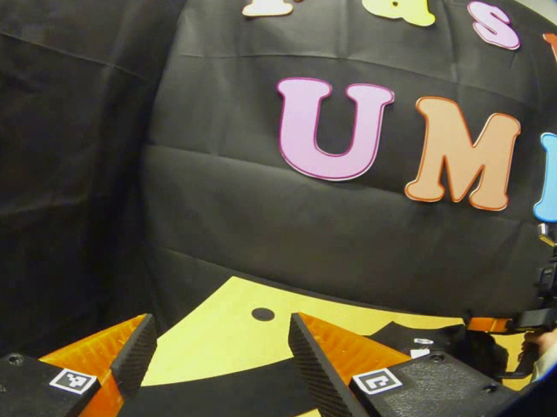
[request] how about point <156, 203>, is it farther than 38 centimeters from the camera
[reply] yes
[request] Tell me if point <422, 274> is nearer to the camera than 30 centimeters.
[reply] no
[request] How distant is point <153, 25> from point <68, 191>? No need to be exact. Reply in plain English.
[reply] Roughly 67 centimeters in a straight line.
